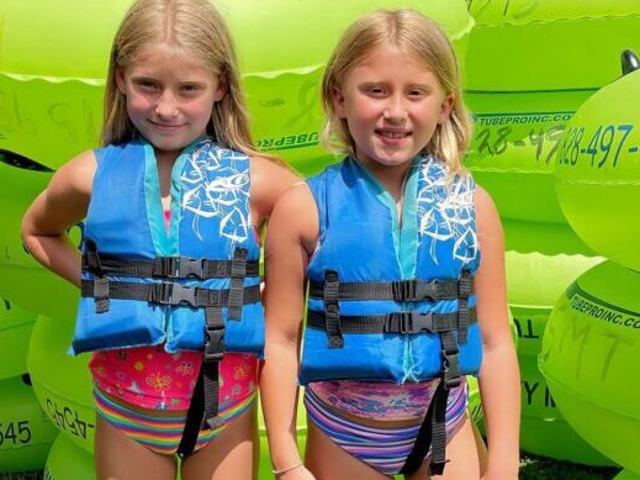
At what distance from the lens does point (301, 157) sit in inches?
106

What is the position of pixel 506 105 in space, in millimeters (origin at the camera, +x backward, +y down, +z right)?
(-3891, -502, 696)

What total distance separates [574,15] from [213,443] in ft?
7.28

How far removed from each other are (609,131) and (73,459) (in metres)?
1.88

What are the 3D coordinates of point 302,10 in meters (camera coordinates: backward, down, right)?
(-2.48, -0.55, -0.04)

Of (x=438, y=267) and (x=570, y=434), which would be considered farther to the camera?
(x=570, y=434)

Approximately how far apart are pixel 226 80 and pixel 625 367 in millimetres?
1264

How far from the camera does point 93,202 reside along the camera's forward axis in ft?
6.60

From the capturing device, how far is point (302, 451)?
2.84 metres

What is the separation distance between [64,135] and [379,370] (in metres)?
1.11

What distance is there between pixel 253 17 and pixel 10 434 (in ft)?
6.79

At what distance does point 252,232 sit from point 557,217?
206 centimetres

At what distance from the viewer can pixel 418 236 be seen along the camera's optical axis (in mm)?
1910

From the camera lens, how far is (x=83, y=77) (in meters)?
2.44

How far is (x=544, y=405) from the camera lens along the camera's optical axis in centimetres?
376

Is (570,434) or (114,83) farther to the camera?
(570,434)

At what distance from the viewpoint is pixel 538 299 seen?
12.2 ft

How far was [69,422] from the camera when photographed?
306 cm

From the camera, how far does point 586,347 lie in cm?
275

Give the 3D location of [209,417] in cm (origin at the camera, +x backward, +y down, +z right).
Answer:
(-201, 35, -22)

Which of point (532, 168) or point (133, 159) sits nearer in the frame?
point (133, 159)
